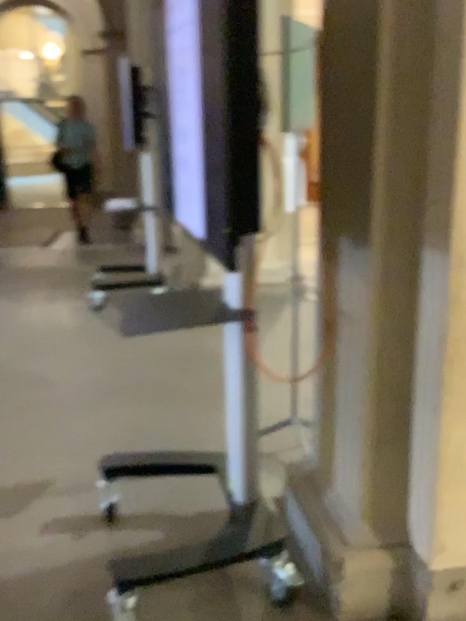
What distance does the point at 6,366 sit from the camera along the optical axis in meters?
4.81

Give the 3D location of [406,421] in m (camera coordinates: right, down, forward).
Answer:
(0.51, 0.32, 2.29)

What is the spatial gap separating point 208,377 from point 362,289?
7.74ft

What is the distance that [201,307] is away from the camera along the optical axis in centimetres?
277

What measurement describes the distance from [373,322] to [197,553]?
88 centimetres

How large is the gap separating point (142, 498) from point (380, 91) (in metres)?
1.87

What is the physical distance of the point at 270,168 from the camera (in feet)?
6.75

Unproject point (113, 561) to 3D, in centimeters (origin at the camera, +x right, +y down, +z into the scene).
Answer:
(-39, 81, 254)

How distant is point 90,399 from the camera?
4268mm

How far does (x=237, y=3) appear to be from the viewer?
1.80 metres

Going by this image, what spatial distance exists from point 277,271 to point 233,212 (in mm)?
1304

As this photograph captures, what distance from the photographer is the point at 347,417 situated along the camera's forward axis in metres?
2.38

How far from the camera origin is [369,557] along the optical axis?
2351 mm

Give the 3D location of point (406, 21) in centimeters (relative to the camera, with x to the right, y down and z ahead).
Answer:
(44, -74, 207)

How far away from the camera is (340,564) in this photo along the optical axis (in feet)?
7.79

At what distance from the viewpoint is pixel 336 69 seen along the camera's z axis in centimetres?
226

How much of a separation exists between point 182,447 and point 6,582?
1.23 metres

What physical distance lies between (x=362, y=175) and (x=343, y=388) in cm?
63
